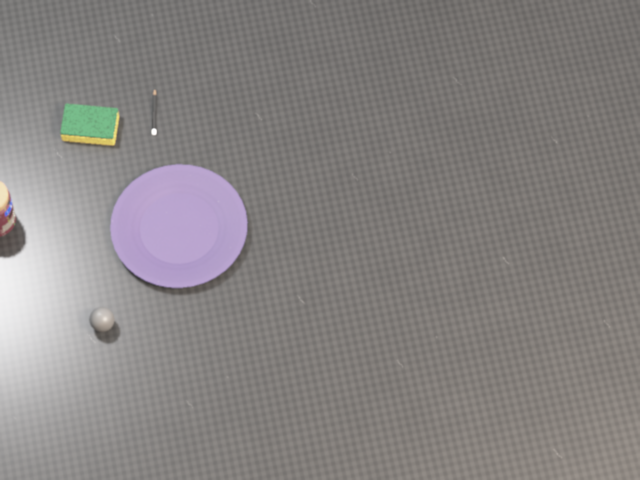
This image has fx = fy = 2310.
Prompt: What's the depth to the ball seen at [101, 319]?
[a] 4023 centimeters
[b] 851 centimeters
[c] 1850 centimeters
[d] 392 centimeters
Response: [d] 392 centimeters

Prompt: In this picture, how far from the camera is the plate seen at [178, 226]?
[a] 403 centimeters
[b] 703 centimeters
Response: [a] 403 centimeters

Prompt: please estimate depth for the sponge seen at [89, 124]
[a] 598 centimeters
[b] 280 centimeters
[c] 191 centimeters
[d] 409 centimeters
Response: [d] 409 centimeters

Prompt: How much distance separates the camera from point [322, 278]?
[a] 1634 centimeters
[b] 400 centimeters
[c] 198 centimeters
[d] 808 centimeters
Response: [b] 400 centimeters

Prompt: I'd like the distance from the camera to point [178, 218].
[a] 404 centimeters
[b] 195 centimeters
Response: [a] 404 centimeters

Prompt: How far is point [56, 402] from where the picture was taken?
[a] 804 centimeters
[b] 389 centimeters
Response: [b] 389 centimeters

